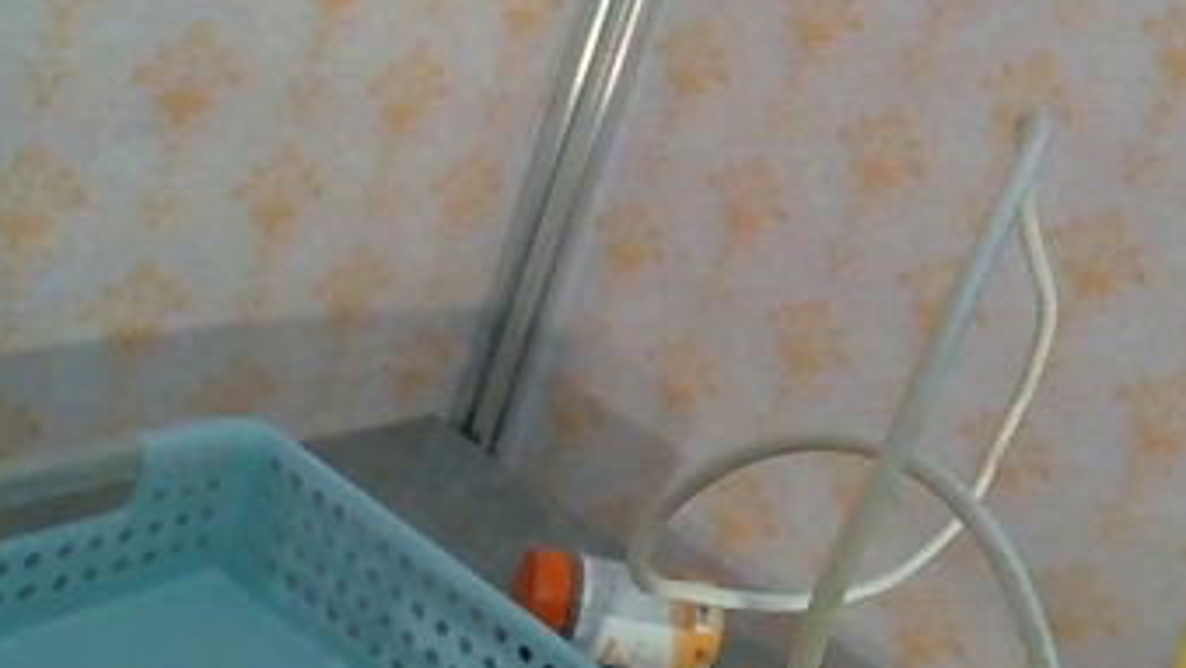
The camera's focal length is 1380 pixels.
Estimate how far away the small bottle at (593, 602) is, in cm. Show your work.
Actual size ≈ 11.1 cm
Endpoints: (519, 564), (708, 663)
Size in the image = √((708 − 519)² + (663 − 564)²) = 213 px
Depth = focal length × actual size ÷ size in the image = 1380 × 11.1 ÷ 213 = 71.9 cm
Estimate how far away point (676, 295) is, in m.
0.89
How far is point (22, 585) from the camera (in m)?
0.58
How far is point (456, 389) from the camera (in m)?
0.94
